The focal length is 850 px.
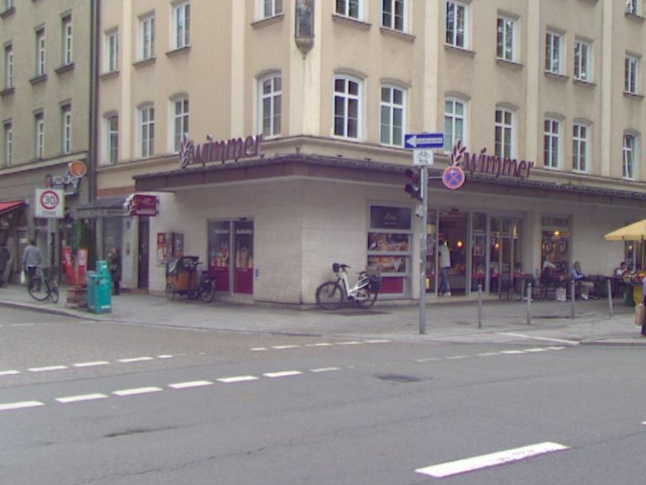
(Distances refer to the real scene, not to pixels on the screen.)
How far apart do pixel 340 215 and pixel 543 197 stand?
9.21m

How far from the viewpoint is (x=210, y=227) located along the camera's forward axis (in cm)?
2504

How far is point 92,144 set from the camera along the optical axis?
30.8m

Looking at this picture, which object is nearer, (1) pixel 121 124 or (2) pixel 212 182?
(2) pixel 212 182

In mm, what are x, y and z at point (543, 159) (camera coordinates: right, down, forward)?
(7386, -2689, 28669)

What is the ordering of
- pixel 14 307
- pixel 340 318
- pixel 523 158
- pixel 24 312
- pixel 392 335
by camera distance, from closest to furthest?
pixel 392 335
pixel 340 318
pixel 24 312
pixel 14 307
pixel 523 158

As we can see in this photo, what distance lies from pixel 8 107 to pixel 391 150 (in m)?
20.9

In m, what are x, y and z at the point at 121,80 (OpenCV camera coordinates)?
(-6.95, -5.38, 29.22)

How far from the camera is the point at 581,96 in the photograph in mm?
30183

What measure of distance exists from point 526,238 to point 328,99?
31.8 ft

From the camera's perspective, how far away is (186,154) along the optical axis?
77.3ft

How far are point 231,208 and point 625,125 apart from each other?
16406 millimetres

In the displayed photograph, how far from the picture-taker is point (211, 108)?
82.1 ft

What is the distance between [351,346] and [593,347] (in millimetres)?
4330

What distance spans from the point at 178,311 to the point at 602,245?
1707 centimetres

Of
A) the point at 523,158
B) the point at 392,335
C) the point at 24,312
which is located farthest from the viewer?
the point at 523,158

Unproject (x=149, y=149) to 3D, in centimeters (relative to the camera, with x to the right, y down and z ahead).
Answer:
(-579, -298, 2818)

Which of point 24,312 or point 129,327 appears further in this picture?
point 24,312

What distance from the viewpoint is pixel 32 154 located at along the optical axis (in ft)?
115

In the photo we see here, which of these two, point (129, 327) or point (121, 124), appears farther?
point (121, 124)

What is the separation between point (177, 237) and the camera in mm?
25806

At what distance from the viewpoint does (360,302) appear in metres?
22.7

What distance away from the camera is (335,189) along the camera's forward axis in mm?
22420
